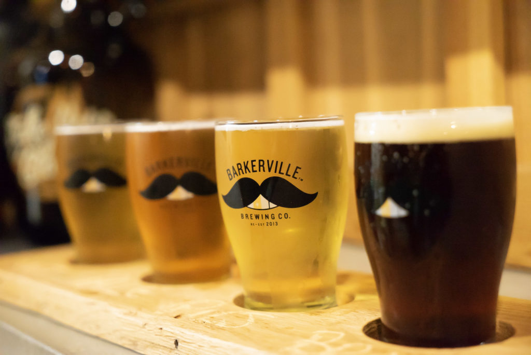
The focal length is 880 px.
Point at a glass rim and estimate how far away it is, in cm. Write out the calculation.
Position in the image: (428, 111)
Opposite edges: (355, 115), (511, 107)
Apparent span = √((511 − 355)² + (115 − 107)²) = 156 px
Real span ≈ 6.4 cm
Depth = focal length × real span ÷ apparent span = 880 × 6.4 ÷ 156 = 36.1 cm
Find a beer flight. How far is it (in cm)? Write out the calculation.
Position in the image: (307, 208)
Opposite edges: (58, 182), (511, 227)
Apparent span = √((511 − 58)² + (227 − 182)²) = 455 px
Real span ≈ 21.4 cm
Depth = focal length × real span ÷ apparent span = 880 × 21.4 ÷ 455 = 41.4 cm
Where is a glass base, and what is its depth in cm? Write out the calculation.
Position in the image: (436, 340)
Opposite edges: (380, 339), (492, 340)
Apparent span = √((492 − 380)² + (340 − 339)²) = 112 px
Real span ≈ 4.6 cm
Depth = focal length × real span ÷ apparent span = 880 × 4.6 ÷ 112 = 36.1 cm
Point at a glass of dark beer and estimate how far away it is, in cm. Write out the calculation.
Position in the image: (437, 219)
Opposite edges: (435, 111), (439, 345)
Apparent span = √((439 − 435)² + (345 − 111)²) = 234 px
Real span ≈ 9.5 cm
Depth = focal length × real span ÷ apparent span = 880 × 9.5 ÷ 234 = 35.7 cm
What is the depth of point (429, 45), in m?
0.533
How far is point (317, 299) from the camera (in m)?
0.430
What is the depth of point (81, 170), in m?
0.562
